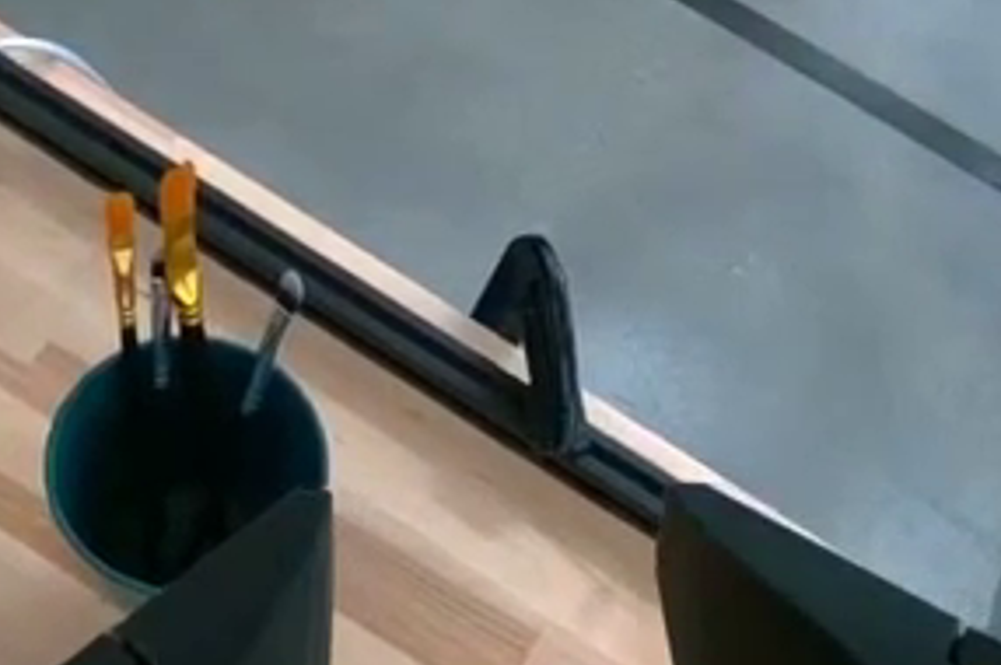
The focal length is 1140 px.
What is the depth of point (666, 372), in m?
1.517
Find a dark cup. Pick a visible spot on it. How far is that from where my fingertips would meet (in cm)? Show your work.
Where the fingertips would meet: at (518, 524), depth ≈ 10.9 cm
Dark cup: at (162, 467), depth ≈ 35.9 cm
Ahead = object depth − fingertip depth = 35.9 − 10.9 = 25.0 cm
Right of the fingertips ≈ -8.8 cm
Down from the fingertips ≈ 2.5 cm
Distance = √(ahead² + right² + down²) = √(25.0² + (-8.8)² + 2.5²) = 26.6 cm
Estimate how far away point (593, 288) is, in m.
1.554
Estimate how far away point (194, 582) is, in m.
0.082
